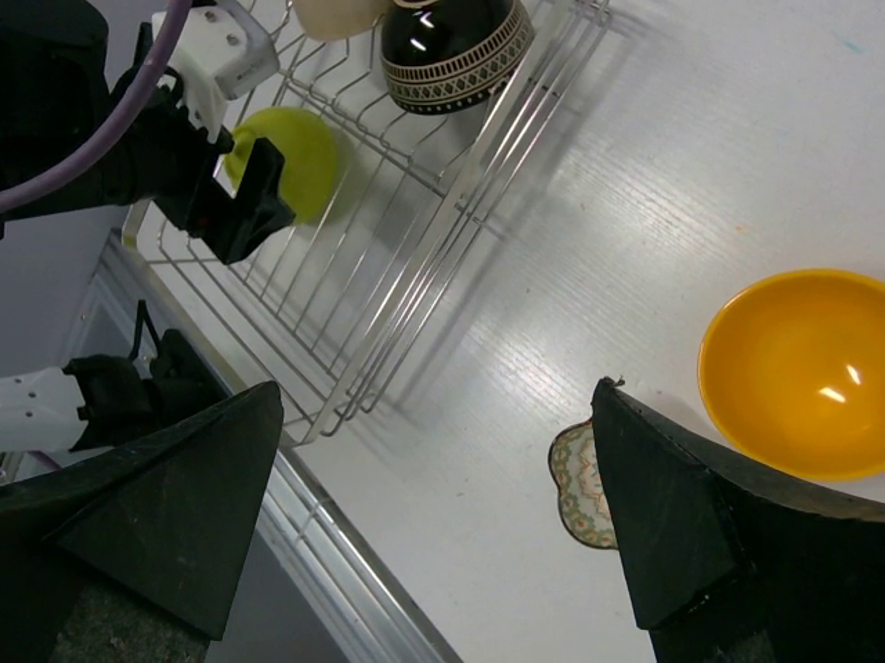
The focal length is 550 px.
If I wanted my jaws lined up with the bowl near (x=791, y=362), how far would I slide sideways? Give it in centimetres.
20.4 centimetres to the right

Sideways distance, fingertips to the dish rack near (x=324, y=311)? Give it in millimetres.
124 millimetres to the left

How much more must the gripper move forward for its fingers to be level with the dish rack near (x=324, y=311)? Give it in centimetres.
27.5 centimetres

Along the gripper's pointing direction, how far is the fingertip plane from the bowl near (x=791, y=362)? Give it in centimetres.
10.9 centimetres

